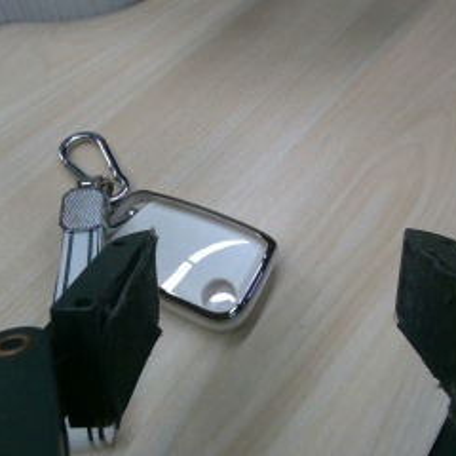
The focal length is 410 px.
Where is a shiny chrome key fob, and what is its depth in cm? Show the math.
Position in the image: (215, 251)
Opposite edges: (165, 302), (205, 209)
Size in the image = √((205 − 165)² + (302 − 209)²) = 101 px
Actual size ≈ 3.9 cm
Distance from the camera = focal length × actual size ÷ size in the image = 410 × 3.9 ÷ 101 = 15.8 cm
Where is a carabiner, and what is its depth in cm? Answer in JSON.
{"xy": [86, 137], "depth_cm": 19.5}
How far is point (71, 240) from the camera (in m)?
0.15
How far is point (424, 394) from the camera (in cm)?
14.6
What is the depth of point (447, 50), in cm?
23.5
